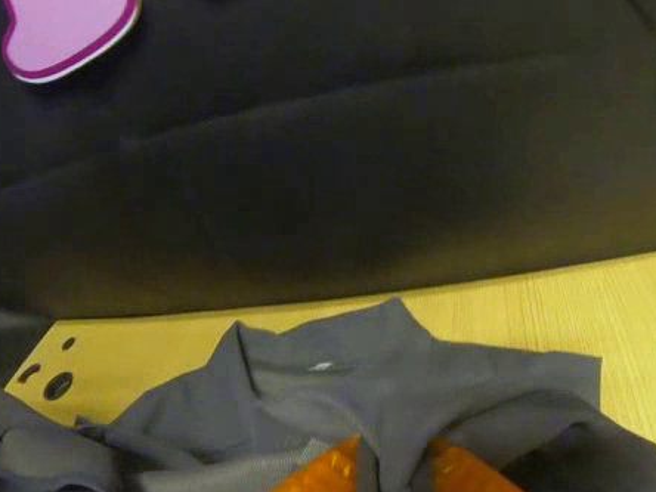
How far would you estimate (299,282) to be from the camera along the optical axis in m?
0.436

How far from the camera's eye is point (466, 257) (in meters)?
0.378

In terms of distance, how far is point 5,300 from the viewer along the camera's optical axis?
1.900 feet

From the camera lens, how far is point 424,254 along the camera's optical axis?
38.1 cm

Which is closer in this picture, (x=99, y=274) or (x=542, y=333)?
(x=542, y=333)

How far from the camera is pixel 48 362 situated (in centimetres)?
60.2

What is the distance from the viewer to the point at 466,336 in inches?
14.75

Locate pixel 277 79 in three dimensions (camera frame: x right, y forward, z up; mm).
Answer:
(-31, 252, 106)

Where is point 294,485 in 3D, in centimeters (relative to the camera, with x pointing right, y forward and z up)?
(-1.0, 10.8, -7.0)

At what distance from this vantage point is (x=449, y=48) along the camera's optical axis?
8.80 inches

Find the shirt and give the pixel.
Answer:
[321,393]

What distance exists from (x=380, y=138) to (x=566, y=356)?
217 mm

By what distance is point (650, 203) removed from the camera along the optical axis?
29.7cm

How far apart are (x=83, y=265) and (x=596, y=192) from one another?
48.7 cm

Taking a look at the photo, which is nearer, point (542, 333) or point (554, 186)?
point (554, 186)

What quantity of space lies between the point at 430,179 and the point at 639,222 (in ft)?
0.590

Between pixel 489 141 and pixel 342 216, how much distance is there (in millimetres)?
126

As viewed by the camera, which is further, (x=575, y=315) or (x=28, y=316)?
(x=28, y=316)
